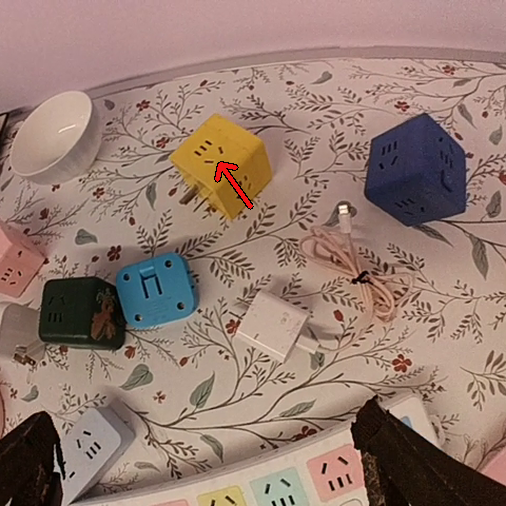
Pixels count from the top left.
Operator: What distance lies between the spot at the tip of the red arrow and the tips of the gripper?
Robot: ~218 mm
